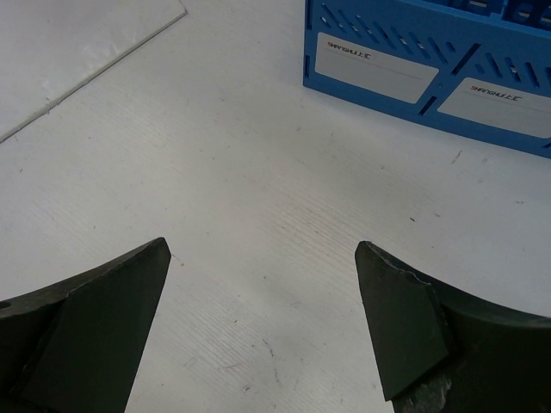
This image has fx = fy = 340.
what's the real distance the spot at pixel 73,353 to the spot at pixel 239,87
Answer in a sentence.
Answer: The segment joining the spot at pixel 73,353 and the spot at pixel 239,87 has a length of 28.1cm.
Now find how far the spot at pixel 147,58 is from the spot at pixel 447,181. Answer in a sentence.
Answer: Measured point to point, the spot at pixel 447,181 and the spot at pixel 147,58 are 30.4cm apart.
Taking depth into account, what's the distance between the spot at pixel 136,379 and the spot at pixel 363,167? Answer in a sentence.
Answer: From the spot at pixel 136,379 to the spot at pixel 363,167 it is 26.5cm.
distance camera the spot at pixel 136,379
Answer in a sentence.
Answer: The distance from the camera to the spot at pixel 136,379 comes out to 28.0cm.
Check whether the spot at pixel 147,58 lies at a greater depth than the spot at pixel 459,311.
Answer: Yes.
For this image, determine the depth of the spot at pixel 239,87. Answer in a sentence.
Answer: The spot at pixel 239,87 is at a depth of 31.7cm.
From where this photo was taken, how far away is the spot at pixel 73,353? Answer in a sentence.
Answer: The distance from the camera to the spot at pixel 73,353 comes out to 8.1cm.
